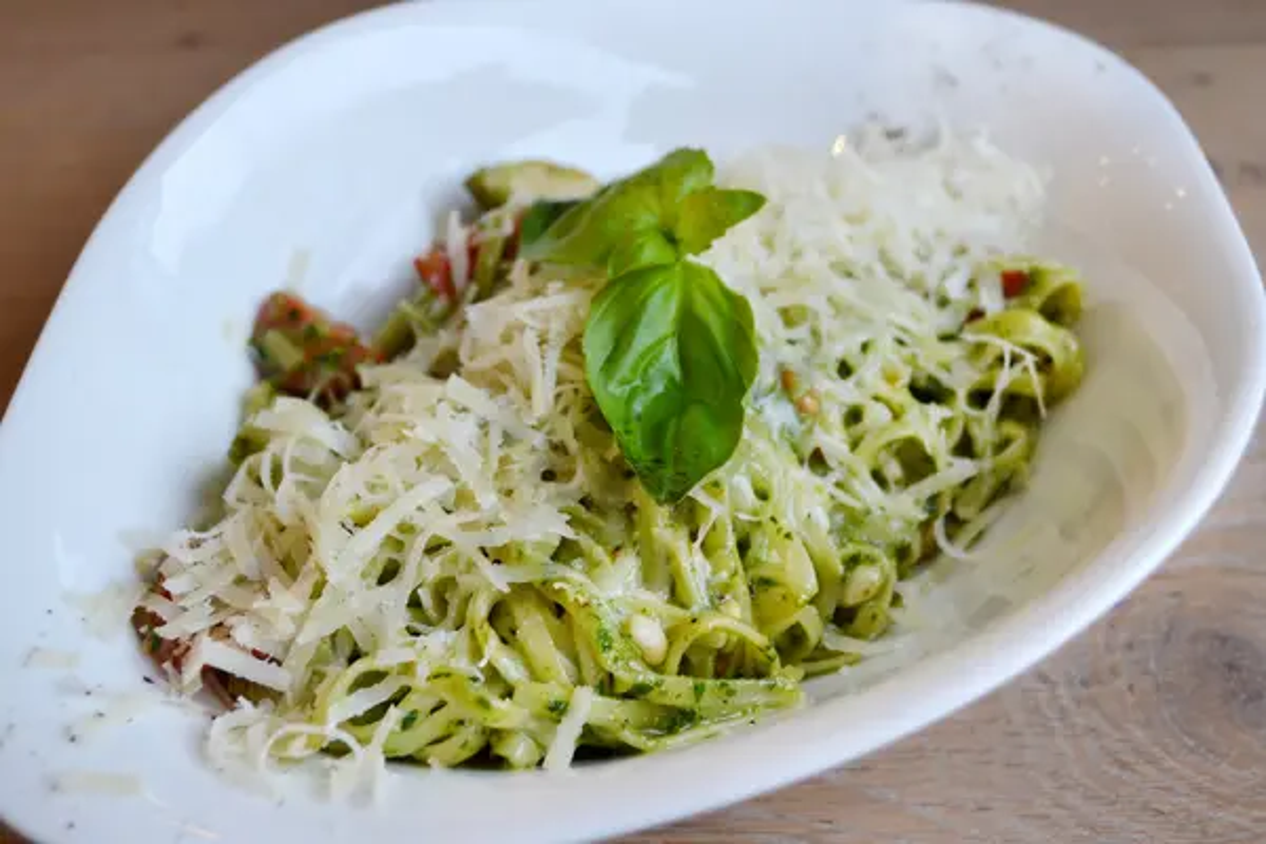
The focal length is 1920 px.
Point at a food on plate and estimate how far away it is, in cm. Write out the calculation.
Pixel: (623, 458)
Edges: (159, 661), (1053, 264)
Size in pixels = sqrt((1053 - 159)^2 + (661 - 264)^2) = 978 px
Actual size ≈ 18.4 cm
Distance = focal length * actual size / size in pixels = 1920 * 18.4 / 978 = 36.1 cm
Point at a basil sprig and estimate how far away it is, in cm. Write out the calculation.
Pixel: (663, 319)
Edges: (642, 171), (684, 492)
Size in pixels = sqrt((684 - 642)^2 + (492 - 171)^2) = 324 px
Actual size ≈ 6.0 cm
Distance = focal length * actual size / size in pixels = 1920 * 6.0 / 324 = 35.6 cm
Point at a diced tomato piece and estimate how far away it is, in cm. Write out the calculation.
Pixel: (307, 349)
Edges: (256, 317), (355, 385)
Size in pixels = sqrt((355 - 256)^2 + (385 - 317)^2) = 120 px
Actual size ≈ 2.5 cm
Distance = focal length * actual size / size in pixels = 1920 * 2.5 / 120 = 40.0 cm
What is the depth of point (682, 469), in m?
0.34
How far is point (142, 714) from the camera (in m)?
0.32
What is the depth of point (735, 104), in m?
0.47
